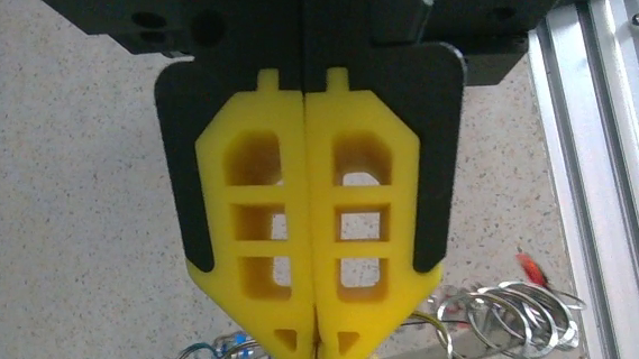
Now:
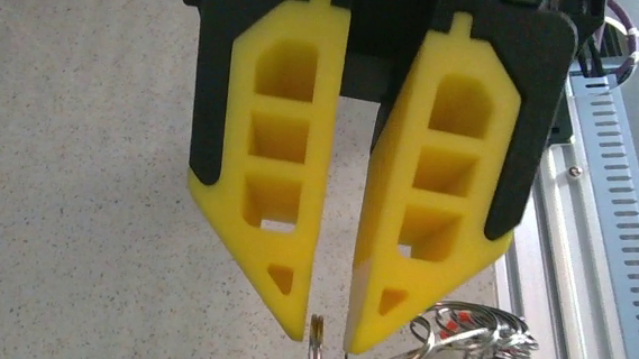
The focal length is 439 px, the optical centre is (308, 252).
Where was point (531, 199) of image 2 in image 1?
[586, 65]
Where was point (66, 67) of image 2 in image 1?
[60, 25]
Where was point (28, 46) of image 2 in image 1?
[18, 10]
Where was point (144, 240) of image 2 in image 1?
hidden
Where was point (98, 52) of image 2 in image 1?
out of view
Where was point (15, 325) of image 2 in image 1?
[83, 293]
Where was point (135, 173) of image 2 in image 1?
[154, 124]
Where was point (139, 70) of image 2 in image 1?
hidden
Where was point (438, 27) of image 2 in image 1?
moved
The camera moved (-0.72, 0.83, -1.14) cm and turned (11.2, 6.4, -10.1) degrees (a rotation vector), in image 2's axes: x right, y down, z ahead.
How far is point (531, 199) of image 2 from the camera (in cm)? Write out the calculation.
In image 1: (586, 65)
Lens distortion: small
Without the rotation = (586, 65) rotated by (-11.2, -6.4, 10.1) degrees = (528, 208)
Parallax in y = 208 - 199 = 9 px, too small to triangulate
Depth by eye: about 37.9 cm
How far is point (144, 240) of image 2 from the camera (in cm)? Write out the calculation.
In image 1: hidden, so can't triangulate
Depth by eye: about 42.3 cm
